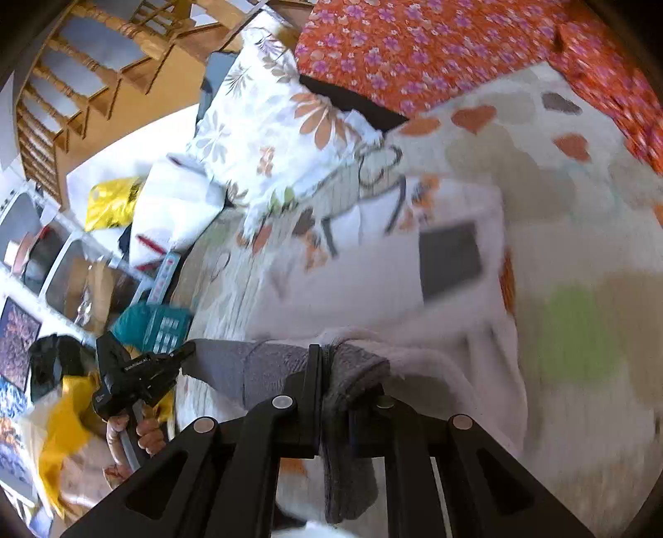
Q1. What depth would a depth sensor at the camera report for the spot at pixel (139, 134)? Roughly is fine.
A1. Roughly 694 millimeters.

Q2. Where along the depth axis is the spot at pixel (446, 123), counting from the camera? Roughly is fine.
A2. Roughly 345 millimeters.

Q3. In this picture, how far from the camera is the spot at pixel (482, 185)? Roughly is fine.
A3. Roughly 257 millimeters.

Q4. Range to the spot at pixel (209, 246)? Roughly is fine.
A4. Roughly 841 millimeters.

